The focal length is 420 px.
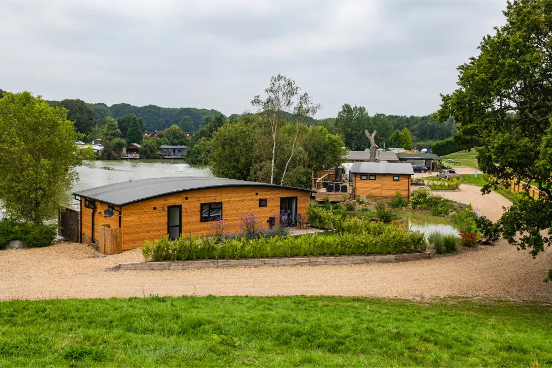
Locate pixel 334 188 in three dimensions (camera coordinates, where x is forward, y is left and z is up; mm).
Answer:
(33062, -4589, -391)

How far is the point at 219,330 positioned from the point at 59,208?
14671 millimetres

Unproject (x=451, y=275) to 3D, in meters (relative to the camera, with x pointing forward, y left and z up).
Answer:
(12.83, -5.38, -2.78)

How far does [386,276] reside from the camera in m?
12.5

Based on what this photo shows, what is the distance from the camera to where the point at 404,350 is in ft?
21.5

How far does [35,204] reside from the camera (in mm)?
18219

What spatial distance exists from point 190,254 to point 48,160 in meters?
9.07

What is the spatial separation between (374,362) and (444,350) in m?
1.39

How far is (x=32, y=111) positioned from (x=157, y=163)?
62.4 m

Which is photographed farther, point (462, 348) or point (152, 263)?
point (152, 263)

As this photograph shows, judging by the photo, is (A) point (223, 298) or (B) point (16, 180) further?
(B) point (16, 180)

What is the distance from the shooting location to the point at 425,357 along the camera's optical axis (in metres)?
6.31

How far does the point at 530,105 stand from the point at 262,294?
932cm

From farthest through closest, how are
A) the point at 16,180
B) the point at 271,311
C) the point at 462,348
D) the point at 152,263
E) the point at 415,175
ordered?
the point at 415,175, the point at 16,180, the point at 152,263, the point at 271,311, the point at 462,348

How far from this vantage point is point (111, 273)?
12.2 m

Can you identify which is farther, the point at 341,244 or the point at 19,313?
the point at 341,244

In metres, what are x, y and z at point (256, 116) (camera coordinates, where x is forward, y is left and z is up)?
(36.53, 1.66, 5.91)

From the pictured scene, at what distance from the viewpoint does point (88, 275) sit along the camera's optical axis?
39.0 feet

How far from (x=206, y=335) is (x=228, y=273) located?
223 inches

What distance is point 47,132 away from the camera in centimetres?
1856

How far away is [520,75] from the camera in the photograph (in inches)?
456

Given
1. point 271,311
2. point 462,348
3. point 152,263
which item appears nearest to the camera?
point 462,348

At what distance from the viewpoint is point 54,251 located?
15531 mm
